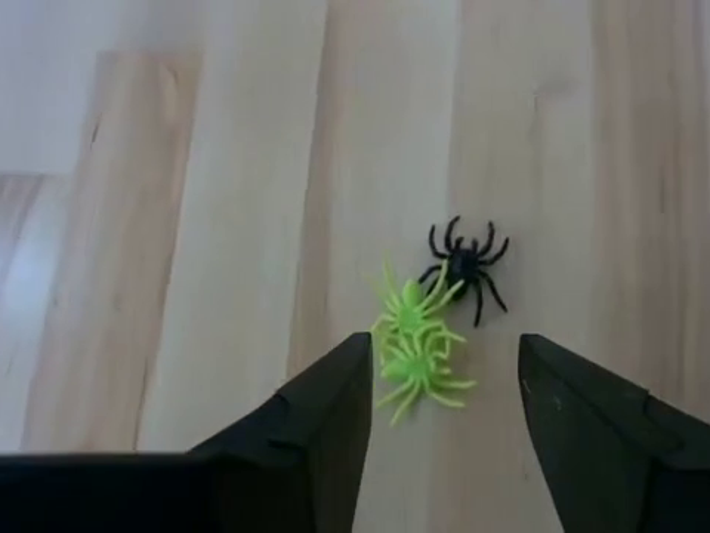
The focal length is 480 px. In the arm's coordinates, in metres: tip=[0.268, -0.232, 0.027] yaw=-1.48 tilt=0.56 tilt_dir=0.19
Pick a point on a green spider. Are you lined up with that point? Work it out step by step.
Green spider: at (417, 367)
Spot straight below the gripper: (446, 358)
Error right in the picture ≈ -0.008 m
Error up in the picture ≈ -0.002 m
Picture right, in the arm's axes = (cos(yaw), sin(yaw)) = (cos(-1.48), sin(-1.48)) = (0.091, -0.996)
Picture up, in the arm's axes = (-sin(yaw), cos(yaw)) = (0.996, 0.091)
Move = error right * picture right + error up * picture up = -0.008 * (0.091, -0.996) + (-0.002) * (0.996, 0.091) = (-0.003, 0.008) m
Target = tip + move = (0.268, -0.232) + (-0.003, 0.008) = (0.265, -0.224) m
Length of the move = sqrt((-0.003)^2 + 0.008^2) = 0.009 m
Lined up (within 0.02 m)? 0.009 < 0.02, so yes
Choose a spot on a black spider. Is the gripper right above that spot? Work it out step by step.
Black spider: at (466, 258)
Spot straight below the gripper: (446, 358)
Error right in the picture ≈ 0.007 m
Error up in the picture ≈ 0.030 m
Picture right, in the arm's axes = (cos(yaw), sin(yaw)) = (cos(-1.48), sin(-1.48)) = (0.091, -0.996)
Picture up, in the arm's axes = (-sin(yaw), cos(yaw)) = (0.996, 0.091)
Move = error right * picture right + error up * picture up = 0.007 * (0.091, -0.996) + 0.030 * (0.996, 0.091) = (0.031, -0.004) m
Target = tip + move = (0.268, -0.232) + (0.031, -0.004) = (0.299, -0.236) m
Length of the move = sqrt(0.031^2 + (-0.004)^2) = 0.031 m
Lined up (within 0.02 m)? 0.031 >= 0.02, so no
